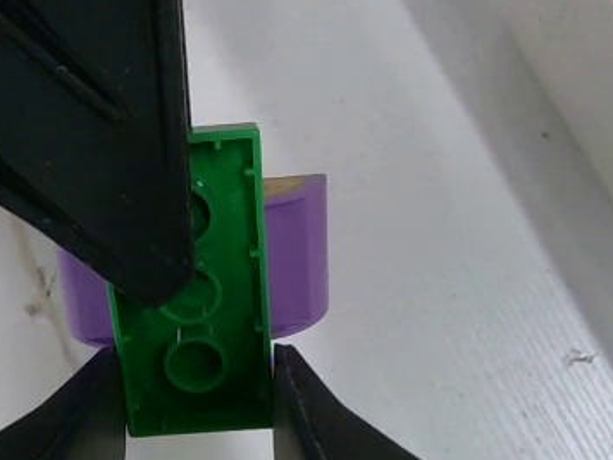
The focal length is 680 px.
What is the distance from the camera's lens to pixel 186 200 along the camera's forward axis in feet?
0.378

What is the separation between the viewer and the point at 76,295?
0.135m

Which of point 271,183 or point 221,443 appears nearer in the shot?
point 271,183

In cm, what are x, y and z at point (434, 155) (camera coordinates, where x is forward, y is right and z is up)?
(28.5, 5.1, 2.9)

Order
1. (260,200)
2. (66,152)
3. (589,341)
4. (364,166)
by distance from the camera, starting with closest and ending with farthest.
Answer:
(66,152) → (260,200) → (589,341) → (364,166)

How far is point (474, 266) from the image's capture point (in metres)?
0.274

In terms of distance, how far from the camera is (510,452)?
0.257 m

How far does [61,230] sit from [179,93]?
30 millimetres

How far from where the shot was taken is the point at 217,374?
0.134m

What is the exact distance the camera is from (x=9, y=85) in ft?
0.333

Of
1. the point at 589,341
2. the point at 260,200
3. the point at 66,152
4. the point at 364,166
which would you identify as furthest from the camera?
the point at 364,166

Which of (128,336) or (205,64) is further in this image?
(205,64)

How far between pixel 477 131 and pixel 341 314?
91mm

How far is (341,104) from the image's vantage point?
29.3cm

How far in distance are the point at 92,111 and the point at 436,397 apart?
0.197 meters

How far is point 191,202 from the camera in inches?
5.03

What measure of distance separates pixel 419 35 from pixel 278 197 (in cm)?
18.3

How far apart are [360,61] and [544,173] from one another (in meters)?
0.087

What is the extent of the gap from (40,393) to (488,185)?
0.669 ft

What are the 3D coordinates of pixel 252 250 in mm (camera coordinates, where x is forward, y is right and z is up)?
(132, -11, -4)

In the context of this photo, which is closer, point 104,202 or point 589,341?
point 104,202

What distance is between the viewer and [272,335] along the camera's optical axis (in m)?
0.144

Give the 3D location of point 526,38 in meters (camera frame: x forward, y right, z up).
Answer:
(0.277, 0.083, 0.073)
